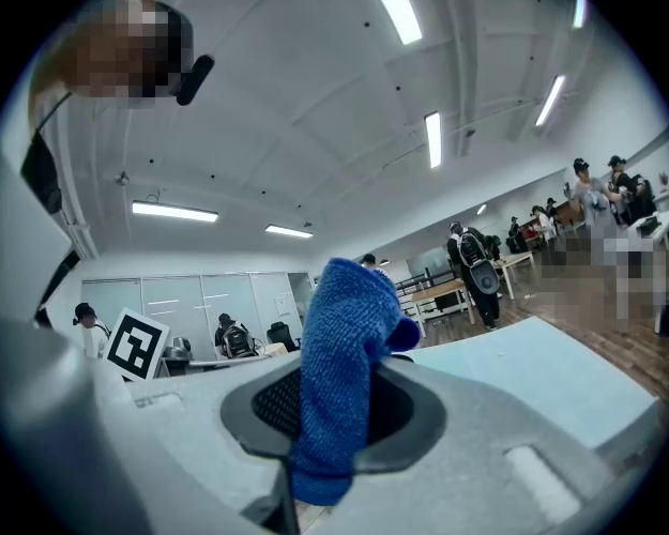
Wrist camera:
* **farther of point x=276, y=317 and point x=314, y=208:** Point x=314, y=208
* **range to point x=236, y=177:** 2.4 m
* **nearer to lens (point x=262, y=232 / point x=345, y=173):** Point x=345, y=173
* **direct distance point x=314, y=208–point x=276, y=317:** 2.8 m
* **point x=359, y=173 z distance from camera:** 3.2 m
